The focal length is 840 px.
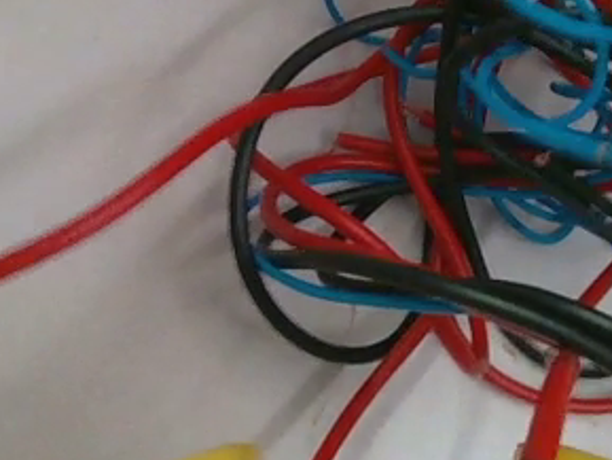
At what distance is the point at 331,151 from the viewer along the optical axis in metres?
0.17

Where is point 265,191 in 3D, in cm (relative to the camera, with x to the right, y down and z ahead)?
(-0.7, -0.7, 15.5)

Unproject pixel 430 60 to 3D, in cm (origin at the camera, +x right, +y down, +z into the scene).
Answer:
(2.6, -3.5, 17.0)

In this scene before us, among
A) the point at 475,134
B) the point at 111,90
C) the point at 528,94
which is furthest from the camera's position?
the point at 528,94

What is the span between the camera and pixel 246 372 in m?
0.16

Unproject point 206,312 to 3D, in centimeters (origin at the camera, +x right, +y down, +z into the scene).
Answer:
(-1.8, 1.5, 15.8)

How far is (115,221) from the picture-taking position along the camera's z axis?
0.521 feet

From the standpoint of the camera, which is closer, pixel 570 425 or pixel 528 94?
pixel 570 425

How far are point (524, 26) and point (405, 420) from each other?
0.08 m

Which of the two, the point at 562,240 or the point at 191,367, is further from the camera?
the point at 562,240

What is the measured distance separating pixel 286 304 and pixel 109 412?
3.7 centimetres

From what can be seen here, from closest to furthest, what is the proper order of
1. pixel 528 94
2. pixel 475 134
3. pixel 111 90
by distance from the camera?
pixel 475 134 < pixel 111 90 < pixel 528 94

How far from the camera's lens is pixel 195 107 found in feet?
0.56

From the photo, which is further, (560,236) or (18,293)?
(560,236)

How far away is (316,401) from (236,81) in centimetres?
6.7

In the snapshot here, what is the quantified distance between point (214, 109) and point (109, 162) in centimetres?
2.4

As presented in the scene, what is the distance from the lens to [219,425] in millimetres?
152

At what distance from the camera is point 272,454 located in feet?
0.50

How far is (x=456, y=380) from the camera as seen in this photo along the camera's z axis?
16.5cm

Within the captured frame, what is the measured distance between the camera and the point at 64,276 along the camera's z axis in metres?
0.15

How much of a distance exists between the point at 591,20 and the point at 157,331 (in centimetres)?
9.3

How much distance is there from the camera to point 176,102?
0.17 m
